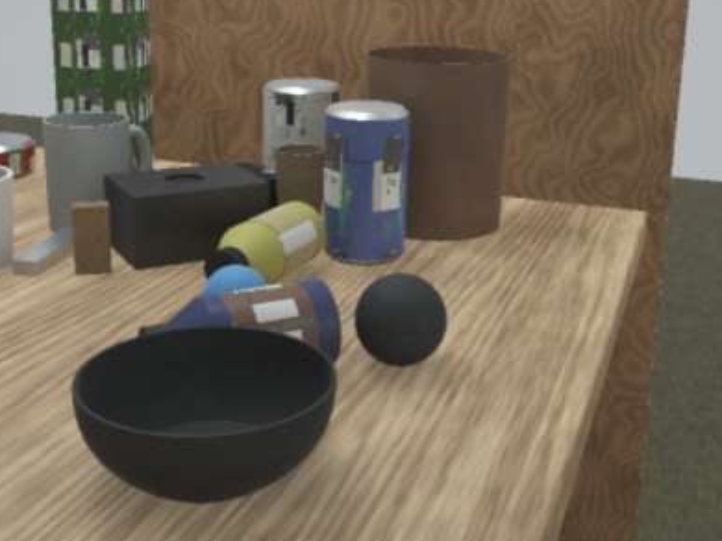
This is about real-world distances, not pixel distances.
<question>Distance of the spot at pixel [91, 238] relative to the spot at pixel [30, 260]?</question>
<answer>4.9cm.</answer>
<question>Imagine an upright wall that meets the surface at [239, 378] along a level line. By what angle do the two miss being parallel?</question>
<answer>30°.</answer>
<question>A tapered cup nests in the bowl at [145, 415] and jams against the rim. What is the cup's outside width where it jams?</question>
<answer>12.0cm.</answer>
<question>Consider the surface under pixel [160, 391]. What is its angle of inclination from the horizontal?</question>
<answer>56°.</answer>
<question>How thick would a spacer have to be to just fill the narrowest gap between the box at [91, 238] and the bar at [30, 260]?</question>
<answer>2.0cm.</answer>
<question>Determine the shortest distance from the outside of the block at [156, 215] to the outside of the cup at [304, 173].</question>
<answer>4.1cm.</answer>
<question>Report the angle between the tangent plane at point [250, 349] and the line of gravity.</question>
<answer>8°.</answer>
